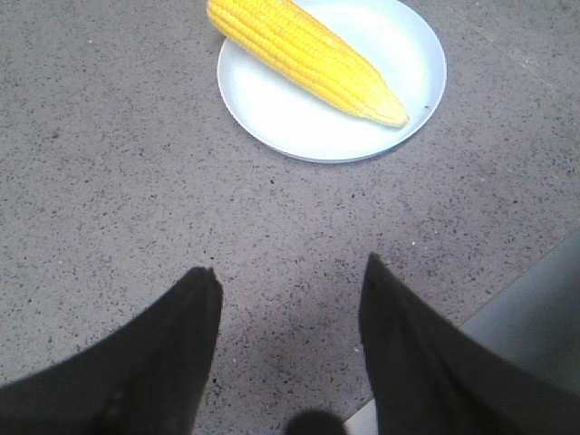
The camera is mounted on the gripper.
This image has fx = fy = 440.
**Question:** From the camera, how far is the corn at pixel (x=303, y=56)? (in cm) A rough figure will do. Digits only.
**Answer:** 33

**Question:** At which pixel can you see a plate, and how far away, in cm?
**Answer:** (x=290, y=128), 35 cm

